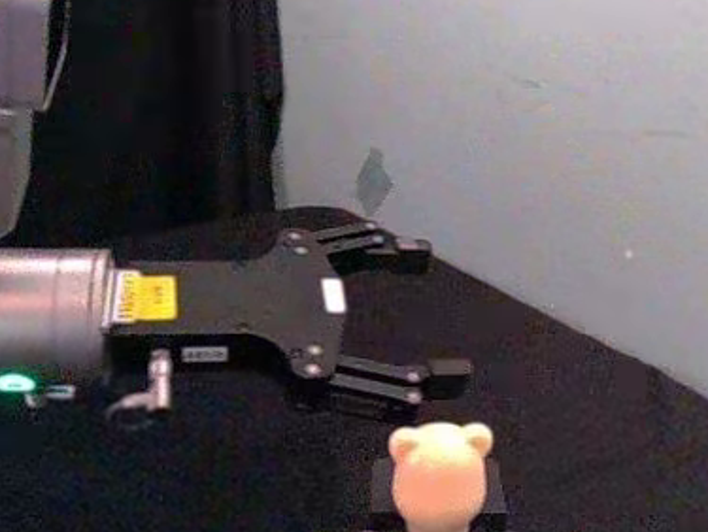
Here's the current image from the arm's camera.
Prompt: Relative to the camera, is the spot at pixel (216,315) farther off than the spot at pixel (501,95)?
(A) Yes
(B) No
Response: B

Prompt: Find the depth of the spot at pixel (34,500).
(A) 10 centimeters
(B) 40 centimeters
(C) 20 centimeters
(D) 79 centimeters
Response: B

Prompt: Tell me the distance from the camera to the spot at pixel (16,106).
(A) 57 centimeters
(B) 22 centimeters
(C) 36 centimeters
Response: B

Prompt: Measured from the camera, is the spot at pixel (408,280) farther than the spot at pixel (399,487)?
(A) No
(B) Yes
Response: B

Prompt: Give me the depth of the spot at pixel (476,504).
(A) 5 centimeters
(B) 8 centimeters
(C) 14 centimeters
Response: C

